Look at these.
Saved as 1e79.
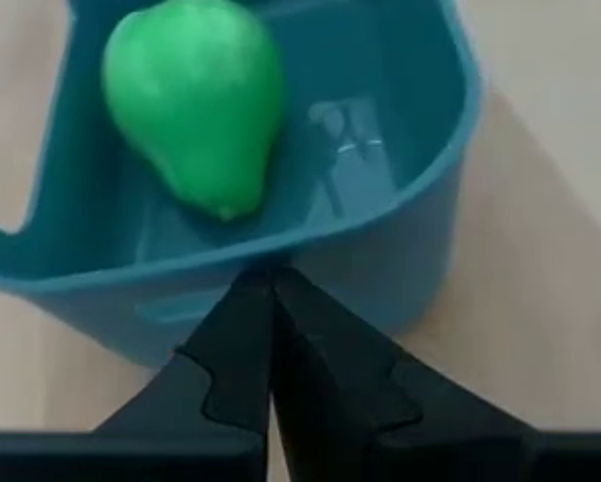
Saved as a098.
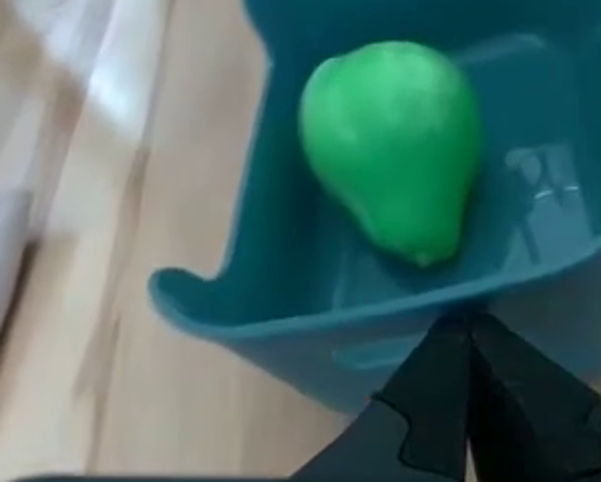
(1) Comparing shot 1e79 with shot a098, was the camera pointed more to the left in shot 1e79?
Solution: No.
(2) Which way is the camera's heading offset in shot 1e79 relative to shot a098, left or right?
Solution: Right.
